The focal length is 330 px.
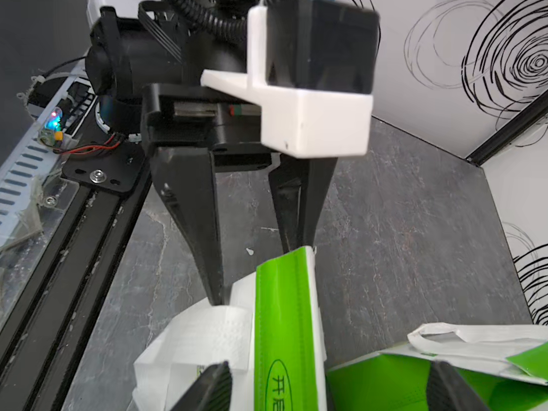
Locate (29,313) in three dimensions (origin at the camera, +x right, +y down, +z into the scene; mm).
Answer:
(-215, 89, 349)

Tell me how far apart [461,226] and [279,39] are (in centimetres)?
66.4

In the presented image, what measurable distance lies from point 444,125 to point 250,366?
79.6cm

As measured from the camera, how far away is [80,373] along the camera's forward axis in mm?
338

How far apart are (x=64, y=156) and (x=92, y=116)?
6.1 centimetres

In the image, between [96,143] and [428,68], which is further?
[428,68]

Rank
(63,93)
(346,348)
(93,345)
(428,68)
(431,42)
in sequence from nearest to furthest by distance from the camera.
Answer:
(93,345) → (346,348) → (63,93) → (431,42) → (428,68)

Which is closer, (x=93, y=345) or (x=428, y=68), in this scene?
(x=93, y=345)

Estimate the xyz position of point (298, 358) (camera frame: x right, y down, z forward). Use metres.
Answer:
(0.011, 0.055, 0.133)

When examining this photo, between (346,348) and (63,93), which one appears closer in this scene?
(346,348)

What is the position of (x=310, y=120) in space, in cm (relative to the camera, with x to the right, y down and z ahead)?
(1.1, -2.4, 9.8)

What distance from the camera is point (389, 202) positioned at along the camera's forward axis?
1.934 feet

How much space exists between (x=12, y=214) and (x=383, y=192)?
0.508 metres

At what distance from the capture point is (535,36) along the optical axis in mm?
579

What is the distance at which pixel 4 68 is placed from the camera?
44.8 centimetres

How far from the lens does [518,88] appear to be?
66.7 cm

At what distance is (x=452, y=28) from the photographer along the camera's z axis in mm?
598

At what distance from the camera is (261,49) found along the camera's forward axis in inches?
4.50

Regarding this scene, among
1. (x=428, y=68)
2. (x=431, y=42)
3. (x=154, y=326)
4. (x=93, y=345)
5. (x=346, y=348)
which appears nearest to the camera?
(x=93, y=345)

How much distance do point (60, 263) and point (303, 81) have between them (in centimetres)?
36.9

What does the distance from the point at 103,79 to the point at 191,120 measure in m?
0.229

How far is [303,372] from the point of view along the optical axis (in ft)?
0.421

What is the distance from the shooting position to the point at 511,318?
0.566 meters
